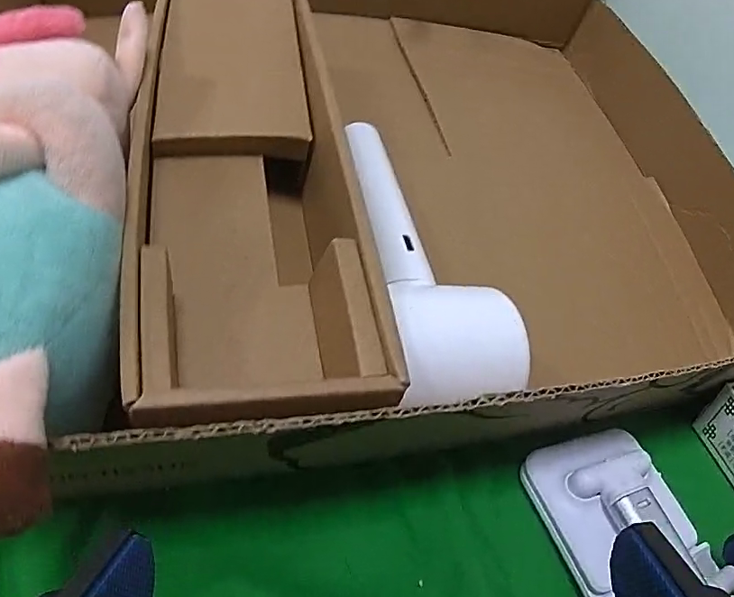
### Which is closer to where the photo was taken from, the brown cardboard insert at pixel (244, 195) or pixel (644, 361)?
the brown cardboard insert at pixel (244, 195)

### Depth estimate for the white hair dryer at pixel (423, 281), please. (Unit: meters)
roughly 0.226 meters

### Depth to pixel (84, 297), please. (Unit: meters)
roughly 0.146 meters

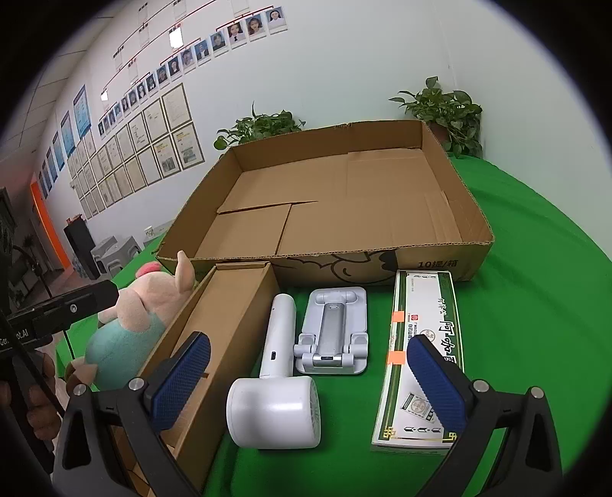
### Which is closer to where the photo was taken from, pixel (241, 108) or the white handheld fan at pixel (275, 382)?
the white handheld fan at pixel (275, 382)

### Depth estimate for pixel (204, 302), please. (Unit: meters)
roughly 0.229 meters

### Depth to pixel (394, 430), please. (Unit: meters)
roughly 0.106 meters

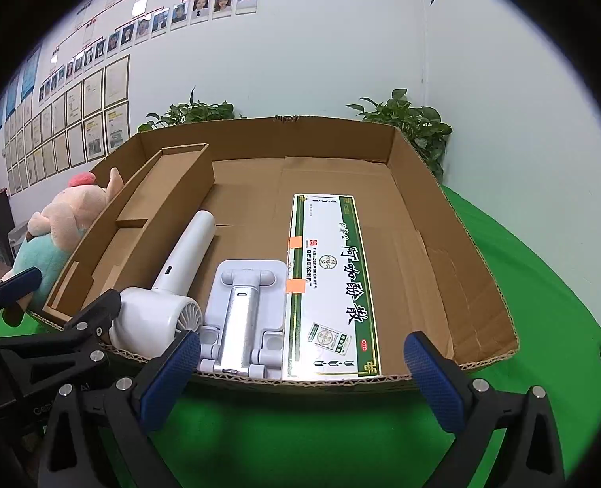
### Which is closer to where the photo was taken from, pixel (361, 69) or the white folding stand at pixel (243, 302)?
the white folding stand at pixel (243, 302)

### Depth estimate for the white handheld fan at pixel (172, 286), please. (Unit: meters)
roughly 0.165 meters

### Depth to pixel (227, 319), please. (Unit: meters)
roughly 0.164 meters

